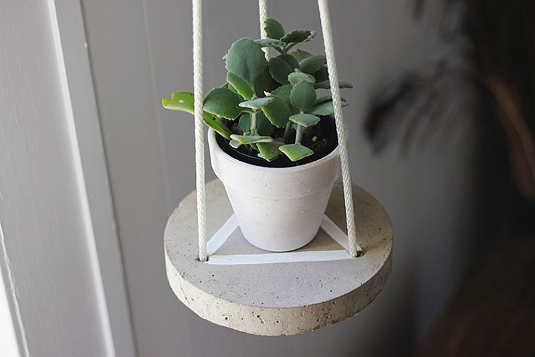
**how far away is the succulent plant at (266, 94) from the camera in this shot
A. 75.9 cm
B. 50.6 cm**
A. 75.9 cm

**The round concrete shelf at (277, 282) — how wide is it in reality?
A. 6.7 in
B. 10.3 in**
A. 6.7 in

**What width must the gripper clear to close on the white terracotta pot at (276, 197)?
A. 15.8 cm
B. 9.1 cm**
B. 9.1 cm

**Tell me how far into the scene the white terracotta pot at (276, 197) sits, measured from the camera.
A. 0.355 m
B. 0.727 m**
B. 0.727 m

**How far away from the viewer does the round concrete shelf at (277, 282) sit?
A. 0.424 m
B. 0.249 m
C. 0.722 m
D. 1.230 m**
C. 0.722 m

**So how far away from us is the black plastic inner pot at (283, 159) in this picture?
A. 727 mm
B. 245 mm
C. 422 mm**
A. 727 mm

